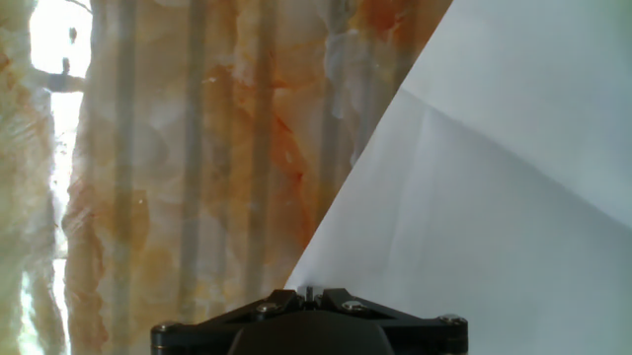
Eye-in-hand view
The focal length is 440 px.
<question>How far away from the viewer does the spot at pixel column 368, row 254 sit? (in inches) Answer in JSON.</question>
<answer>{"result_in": 10.4}</answer>
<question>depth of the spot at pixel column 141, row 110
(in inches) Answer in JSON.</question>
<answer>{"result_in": 10.1}</answer>
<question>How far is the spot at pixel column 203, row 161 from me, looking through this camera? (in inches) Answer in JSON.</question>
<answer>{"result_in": 10.2}</answer>
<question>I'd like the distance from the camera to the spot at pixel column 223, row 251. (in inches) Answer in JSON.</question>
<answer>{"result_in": 10.4}</answer>
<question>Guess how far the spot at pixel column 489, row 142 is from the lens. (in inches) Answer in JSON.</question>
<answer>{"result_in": 10.1}</answer>
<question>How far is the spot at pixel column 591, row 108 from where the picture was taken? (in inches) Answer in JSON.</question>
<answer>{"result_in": 10.0}</answer>
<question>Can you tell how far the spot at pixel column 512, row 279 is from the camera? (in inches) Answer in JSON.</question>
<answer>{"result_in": 10.4}</answer>
